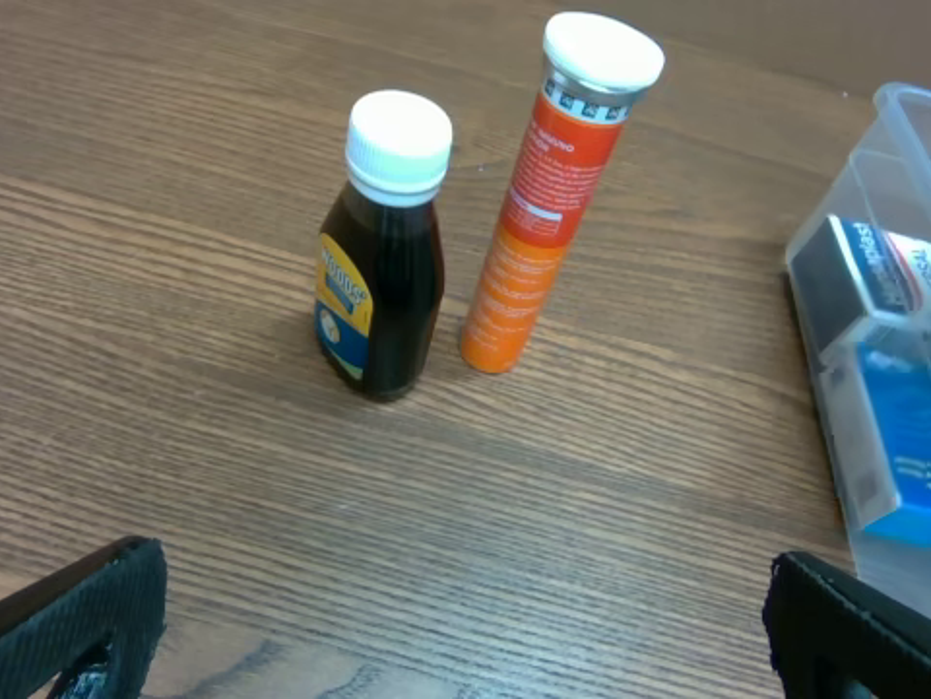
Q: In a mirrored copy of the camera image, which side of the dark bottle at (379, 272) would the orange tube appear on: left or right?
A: left
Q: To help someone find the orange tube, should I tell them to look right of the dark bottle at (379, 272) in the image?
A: yes
